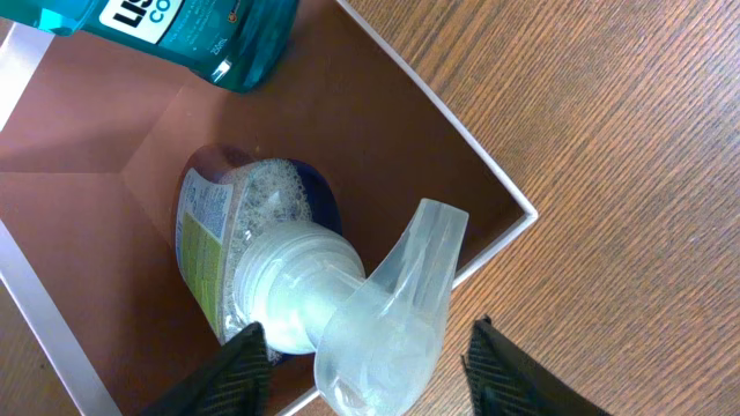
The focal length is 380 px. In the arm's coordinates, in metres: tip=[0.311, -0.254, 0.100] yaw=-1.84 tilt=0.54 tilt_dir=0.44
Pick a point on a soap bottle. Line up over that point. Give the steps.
Soap bottle: pixel (283, 281)
Where the gripper would land: (367, 341)
Gap right in the image ≈ -0.029 m
Gap up in the image ≈ 0.012 m
Image right, in the arm's axes = (cos(yaw), sin(yaw)) = (cos(-1.84), sin(-1.84)) = (-0.266, -0.964)
Image up, in the arm's axes = (-sin(yaw), cos(yaw)) = (0.964, -0.266)
Move = gap right × image right + gap up × image up = -0.029 × (-0.266, -0.964) + 0.012 × (0.964, -0.266) = (0.019, 0.025) m
Target = tip + move = (0.311, -0.254) + (0.019, 0.025) = (0.330, -0.229) m
Distance to move = √(0.019² + 0.025²) = 0.031 m
Lined up before the move (within 0.02 m)? 0.031 ≥ 0.02, so no
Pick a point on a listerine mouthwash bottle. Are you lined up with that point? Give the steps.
Listerine mouthwash bottle: pixel (222, 36)
Where the gripper would land: (367, 341)
Gap right in the image ≈ -0.097 m
Gap up in the image ≈ 0.109 m
Image right, in the arm's axes = (cos(yaw), sin(yaw)) = (cos(-1.84), sin(-1.84)) = (-0.266, -0.964)
Image up, in the arm's axes = (-sin(yaw), cos(yaw)) = (0.964, -0.266)
Move = gap right × image right + gap up × image up = -0.097 × (-0.266, -0.964) + 0.109 × (0.964, -0.266) = (0.131, 0.065) m
Target = tip + move = (0.311, -0.254) + (0.131, 0.065) = (0.442, -0.189) m
Distance to move = √(0.131² + 0.065²) = 0.146 m
Lined up (within 0.02 m)? 0.146 ≥ 0.02, so no
